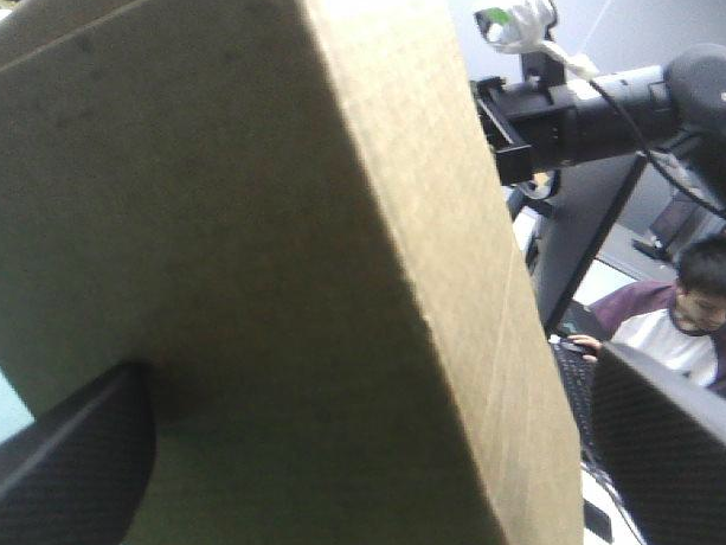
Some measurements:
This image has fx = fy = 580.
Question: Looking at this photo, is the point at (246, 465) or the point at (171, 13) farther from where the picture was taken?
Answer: The point at (246, 465) sits farther back.

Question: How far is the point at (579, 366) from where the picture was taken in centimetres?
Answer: Roughly 134.0 cm.

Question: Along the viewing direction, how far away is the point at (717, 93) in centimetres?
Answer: I'd say 38.0 cm.

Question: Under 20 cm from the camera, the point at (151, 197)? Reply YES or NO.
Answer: YES.

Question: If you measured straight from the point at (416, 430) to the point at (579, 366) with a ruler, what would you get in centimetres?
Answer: ~133.7 cm

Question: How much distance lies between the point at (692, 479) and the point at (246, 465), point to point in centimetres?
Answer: About 8.0 cm.

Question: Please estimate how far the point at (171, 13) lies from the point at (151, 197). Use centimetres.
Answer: Best guess: 3.0 cm.

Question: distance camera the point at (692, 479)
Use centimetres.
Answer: Roughly 8.9 cm from the viewpoint.

